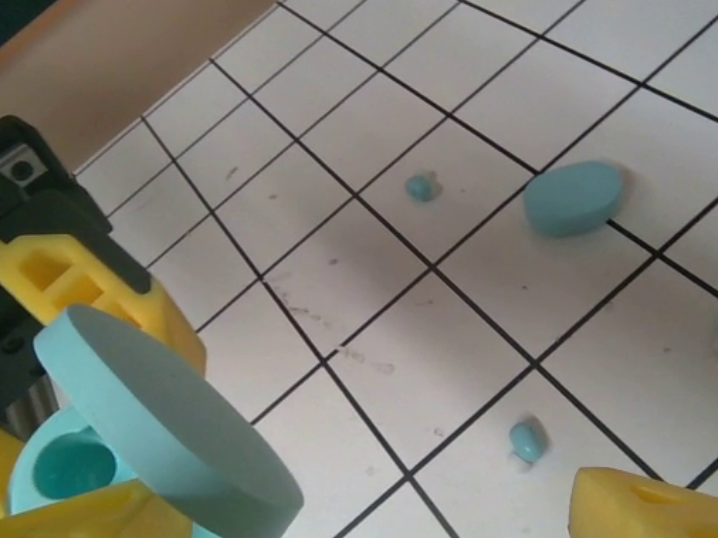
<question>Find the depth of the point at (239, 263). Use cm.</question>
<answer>46.4 cm.</answer>
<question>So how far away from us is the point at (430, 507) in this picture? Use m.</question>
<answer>0.311 m.</answer>
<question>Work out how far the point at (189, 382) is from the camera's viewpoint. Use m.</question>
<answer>0.107 m.</answer>
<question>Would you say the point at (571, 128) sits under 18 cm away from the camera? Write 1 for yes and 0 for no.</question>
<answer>0</answer>
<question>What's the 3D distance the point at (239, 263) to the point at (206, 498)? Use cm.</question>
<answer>39.6 cm.</answer>
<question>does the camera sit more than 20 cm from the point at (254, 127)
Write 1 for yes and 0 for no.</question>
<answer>1</answer>
